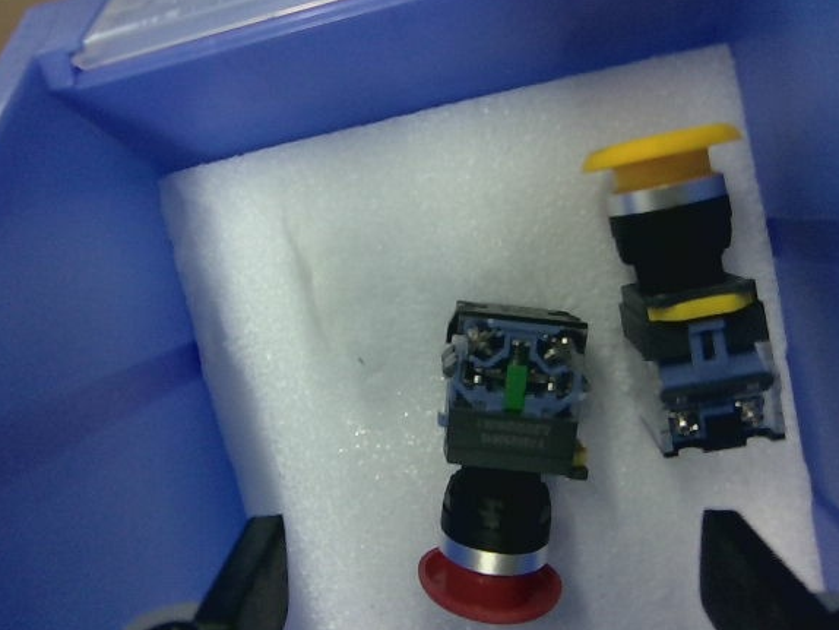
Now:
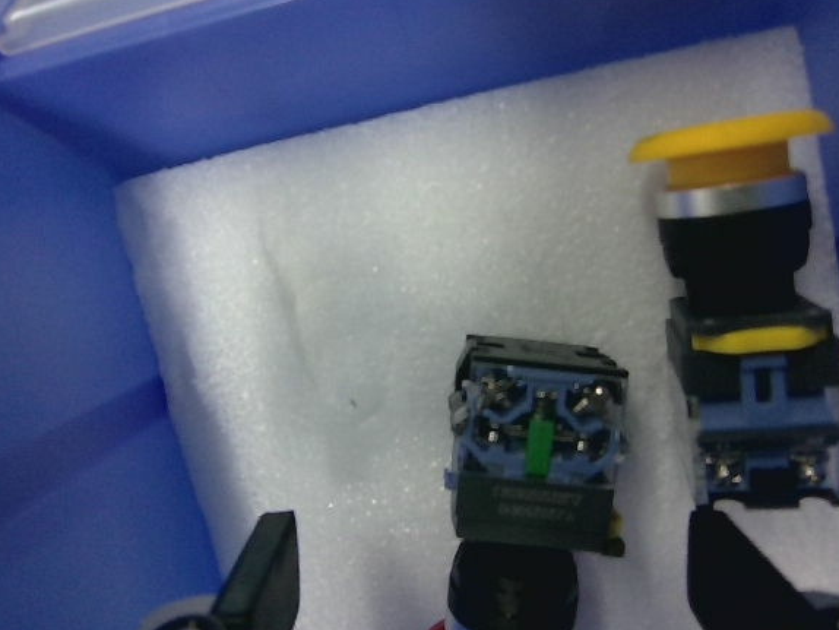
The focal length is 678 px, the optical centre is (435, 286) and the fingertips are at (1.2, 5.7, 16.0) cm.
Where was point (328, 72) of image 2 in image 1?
[342, 83]
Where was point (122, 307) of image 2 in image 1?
[162, 281]
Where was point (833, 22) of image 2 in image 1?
[757, 41]
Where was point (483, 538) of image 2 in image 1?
[469, 463]
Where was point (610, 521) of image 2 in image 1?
[575, 450]
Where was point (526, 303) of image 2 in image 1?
[508, 274]
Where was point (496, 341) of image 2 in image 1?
[481, 304]
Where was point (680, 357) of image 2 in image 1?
[638, 327]
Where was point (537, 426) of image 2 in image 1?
[513, 369]
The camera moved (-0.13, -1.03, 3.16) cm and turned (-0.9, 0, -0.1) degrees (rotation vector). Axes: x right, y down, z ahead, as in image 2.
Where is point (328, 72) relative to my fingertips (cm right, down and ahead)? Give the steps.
In image 1: (342, 83)
Lens distortion: small
Without the rotation = (342, 83) rotated by (0.9, 0, 0.1) degrees = (342, 71)
Disparity in x = 342 − 328 = 14 px
Pixels from centre = 342 − 435 = -93 px
Depth = (focal length × move right − pixels from centre × move ahead) ÷ disparity = (678 × (-0.13) − (-93) × 3.16) ÷ 14 = (-88.14 − (-293.88)) ÷ 14 = 205.74 ÷ 14 = 14.7 cm
Right of the camera = (x − centre x) × depth ÷ focal length = (328 − 435) × 14.7 ÷ 678 = -2.3 cm
Down from the camera = (y − centre y) × depth ÷ focal length = (72 − 286) × 14.7 ÷ 678 = -4.6 cm
From the fingertips = (right, down, depth) − fingertips = (-2.3, -4.6, 14.7) − (1.2, 5.7, 16.0) = (-3.5, -10.3, -1.3) cm
If I closed now, would that point be between the fingertips? no
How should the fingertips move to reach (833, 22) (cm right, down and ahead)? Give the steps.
In image 1: (757, 41)
Lens distortion: small
Without the rotation = (757, 41) rotated by (0.9, 0, 0.1) degrees = (759, 29)
Disparity in x = 759 − 833 = -74 px
Pixels from centre = 759 − 435 = 324 px
Depth = (focal length × move right − pixels from centre × move ahead) ÷ disparity = (678 × (-0.13) − 324 × 3.16) ÷ (-74) = (-88.14 − 1023.84) ÷ (-74) = -1111.98 ÷ (-74) = 15.0 cm
Right of the camera = (x − centre x) × depth ÷ focal length = (833 − 435) × 15.0 ÷ 678 = 8.8 cm
Down from the camera = (y − centre y) × depth ÷ focal length = (22 − 286) × 15.0 ÷ 678 = -5.8 cm
From the fingertips = (right, down, depth) − fingertips = (8.8, -5.8, 15.0) − (1.2, 5.7, 16.0) = (7.6, -11.5, -1.0) cm
If I closed now, would that point be between the fingertips? no
